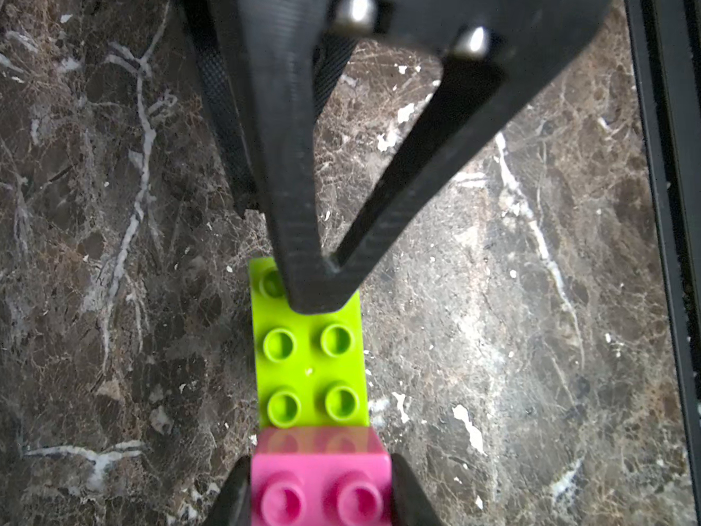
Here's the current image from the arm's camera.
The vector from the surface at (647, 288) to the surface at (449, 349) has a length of 13.7 cm.
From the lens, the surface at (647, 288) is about 25.6 cm away.
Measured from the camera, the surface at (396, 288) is 23.5 cm away.
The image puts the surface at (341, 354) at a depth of 9.9 cm.
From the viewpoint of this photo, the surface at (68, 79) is 21.9 cm away.
